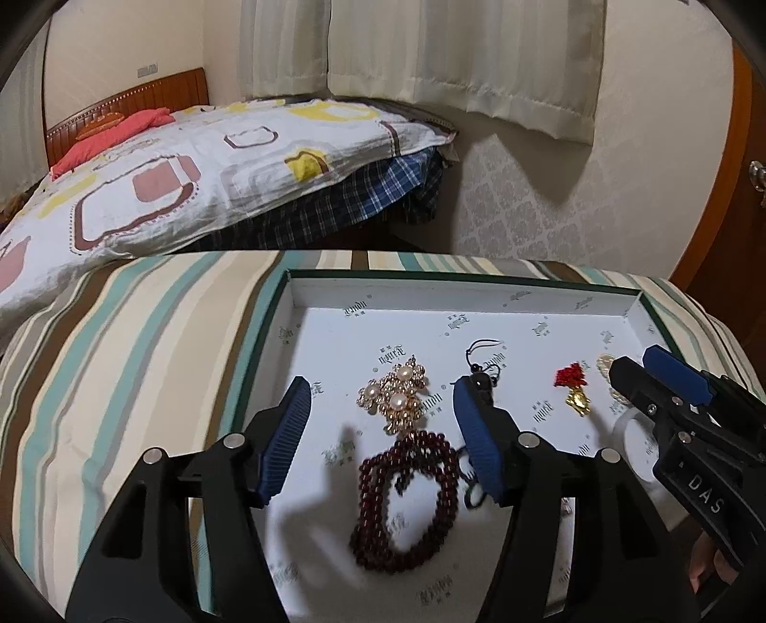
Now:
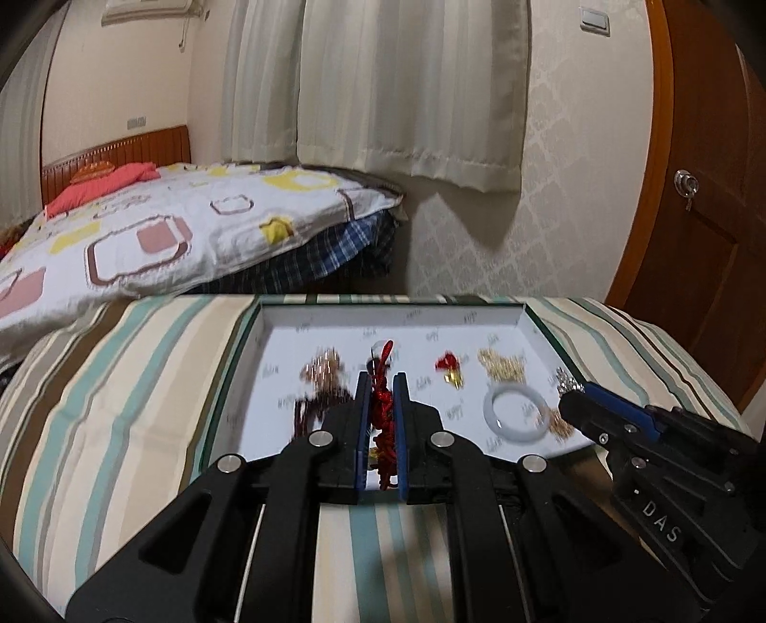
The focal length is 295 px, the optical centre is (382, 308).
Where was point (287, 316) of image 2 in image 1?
[330, 291]
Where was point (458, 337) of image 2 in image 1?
[571, 331]
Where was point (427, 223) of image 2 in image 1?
[482, 167]
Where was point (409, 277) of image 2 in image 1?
[456, 225]
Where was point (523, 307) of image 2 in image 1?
[638, 295]
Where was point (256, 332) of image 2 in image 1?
[282, 317]
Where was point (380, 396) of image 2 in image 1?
moved
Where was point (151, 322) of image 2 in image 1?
[136, 295]
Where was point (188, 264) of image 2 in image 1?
[193, 210]
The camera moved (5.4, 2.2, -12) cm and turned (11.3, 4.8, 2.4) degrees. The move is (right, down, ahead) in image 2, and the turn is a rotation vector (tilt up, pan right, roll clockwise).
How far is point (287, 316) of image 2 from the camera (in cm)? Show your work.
In image 1: (330, 291)
Lens distortion: small
Corrected for the turn = (330, 291) rotated by (-11.3, -4.8, -2.4) degrees = (304, 353)
Shift in y = 353 - 316 = 37 px
Pixels from centre = 353 - 308 = 45 px
Depth = (focal length × move down - pixels from centre × move ahead) / shift = (295 × 2.2 - 45 × (-12)) / 37 = (649 - (-540)) / 37 = 1189 / 37 = 32.1 cm
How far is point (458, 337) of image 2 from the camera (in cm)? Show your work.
In image 1: (571, 331)
Lens distortion: too large to triangulate
Depth ≈ 33.6 cm
